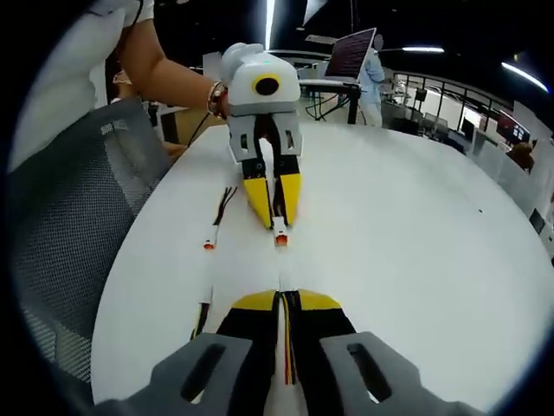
how much farther pixel <240, 230> is than pixel <218, 302> (mm)	58
pixel <289, 295> vs pixel <396, 246> closest	pixel <289, 295>
pixel <240, 230> to pixel <324, 183> dist (mm)	132
pixel <324, 183> distance from lens (mm)	243
spatial distance pixel <396, 246> to pixel <289, 295> (mm)	118
lens-to-pixel <389, 143> distance (mm)	431
spatial distance pixel <389, 143> to pixel <247, 227> (mm)	469
pixel <247, 227> range from camera (mm)	177
